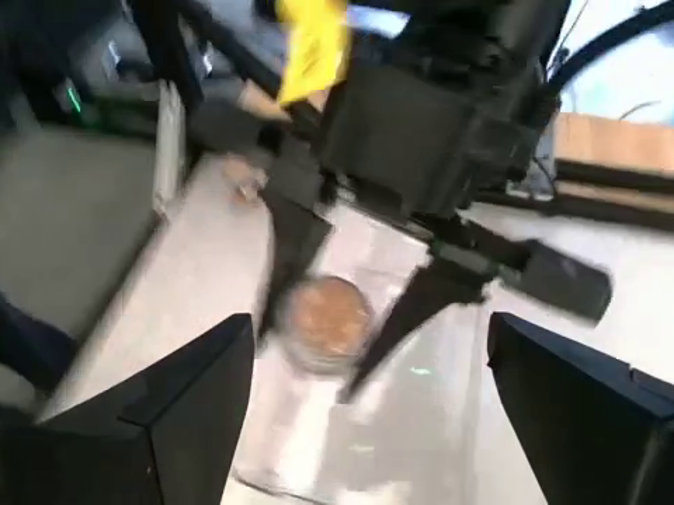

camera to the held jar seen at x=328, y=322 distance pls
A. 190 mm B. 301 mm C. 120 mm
A.

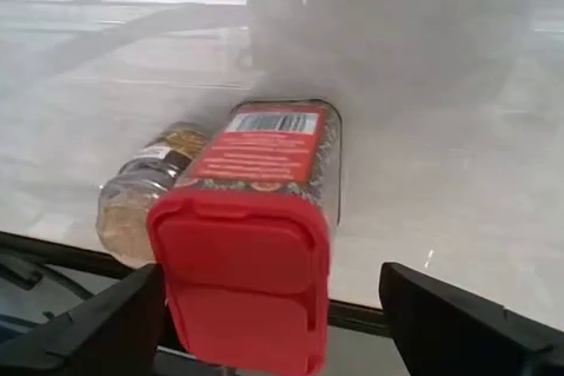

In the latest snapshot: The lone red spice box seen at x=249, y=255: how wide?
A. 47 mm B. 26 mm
A.

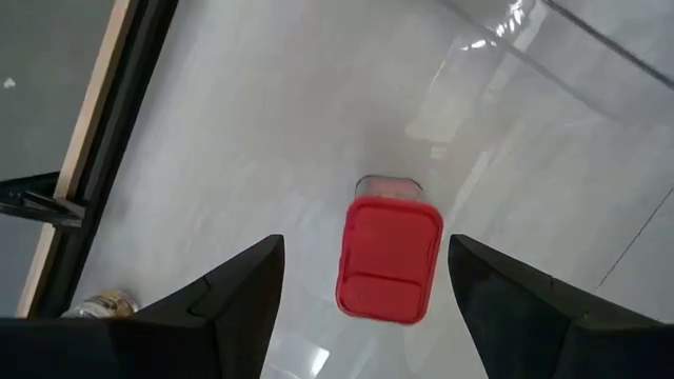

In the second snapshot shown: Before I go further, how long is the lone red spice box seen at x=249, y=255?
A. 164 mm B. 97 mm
B.

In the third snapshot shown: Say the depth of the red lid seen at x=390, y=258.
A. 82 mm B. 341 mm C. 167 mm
C.

